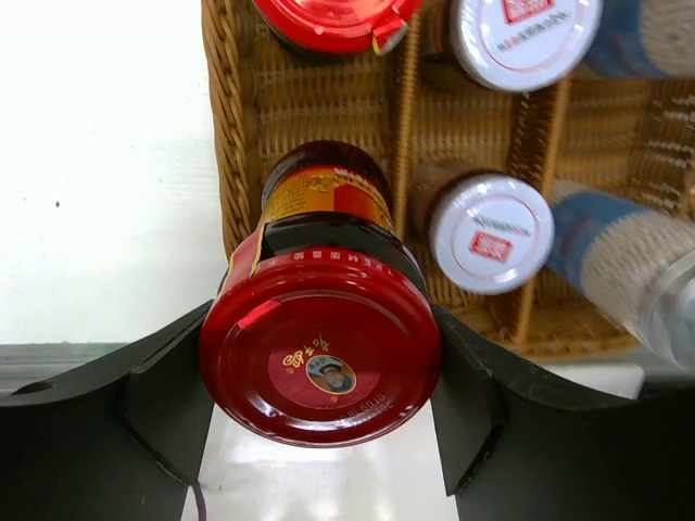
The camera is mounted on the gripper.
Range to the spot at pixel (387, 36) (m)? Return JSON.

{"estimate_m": 0.138}

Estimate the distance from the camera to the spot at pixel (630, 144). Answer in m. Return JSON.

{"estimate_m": 0.296}

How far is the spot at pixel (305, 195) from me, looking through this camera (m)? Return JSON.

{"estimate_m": 0.144}

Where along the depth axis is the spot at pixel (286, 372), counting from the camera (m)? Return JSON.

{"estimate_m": 0.108}

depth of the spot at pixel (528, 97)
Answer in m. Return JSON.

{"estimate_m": 0.268}

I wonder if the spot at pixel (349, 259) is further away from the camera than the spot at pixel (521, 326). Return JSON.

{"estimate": false}

